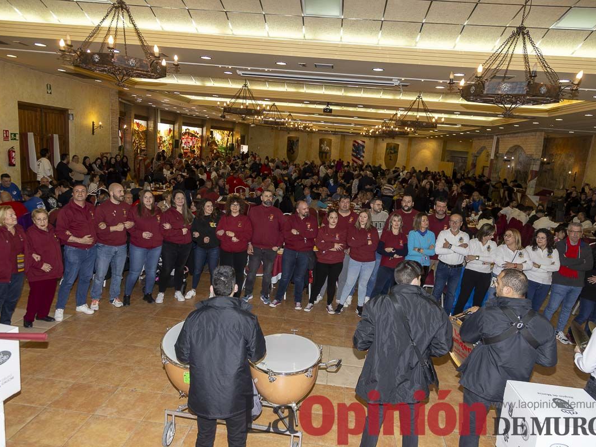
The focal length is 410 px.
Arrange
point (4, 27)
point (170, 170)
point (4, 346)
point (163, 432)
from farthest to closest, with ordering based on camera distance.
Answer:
point (170, 170) > point (4, 27) > point (163, 432) > point (4, 346)

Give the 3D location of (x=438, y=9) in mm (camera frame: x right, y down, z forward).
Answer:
(2018, -3070, 5861)

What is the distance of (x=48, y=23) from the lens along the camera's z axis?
731cm

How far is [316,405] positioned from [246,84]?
9.47 meters

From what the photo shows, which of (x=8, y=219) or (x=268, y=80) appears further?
(x=268, y=80)

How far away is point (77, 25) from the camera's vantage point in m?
7.30

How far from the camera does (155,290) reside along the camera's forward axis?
21.2ft

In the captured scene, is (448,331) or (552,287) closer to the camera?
(448,331)

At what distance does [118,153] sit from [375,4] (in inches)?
482

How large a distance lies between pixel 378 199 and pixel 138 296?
167 inches

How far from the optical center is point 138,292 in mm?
6317

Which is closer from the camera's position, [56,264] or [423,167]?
[56,264]

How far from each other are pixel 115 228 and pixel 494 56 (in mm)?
6328

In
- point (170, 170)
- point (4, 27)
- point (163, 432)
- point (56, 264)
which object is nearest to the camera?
point (163, 432)

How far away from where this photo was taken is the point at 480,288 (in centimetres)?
559

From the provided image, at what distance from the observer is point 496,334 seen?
272 centimetres

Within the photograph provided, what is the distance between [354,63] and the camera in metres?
7.25

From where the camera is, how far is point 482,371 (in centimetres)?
283

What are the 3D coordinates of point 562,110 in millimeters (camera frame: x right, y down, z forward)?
(7195, -3074, 11098)

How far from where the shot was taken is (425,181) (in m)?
14.2

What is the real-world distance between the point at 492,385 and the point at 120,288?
18.2ft

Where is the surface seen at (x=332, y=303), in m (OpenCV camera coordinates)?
(0.54, 1.25, 6.39)

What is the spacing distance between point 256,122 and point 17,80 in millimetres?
7137
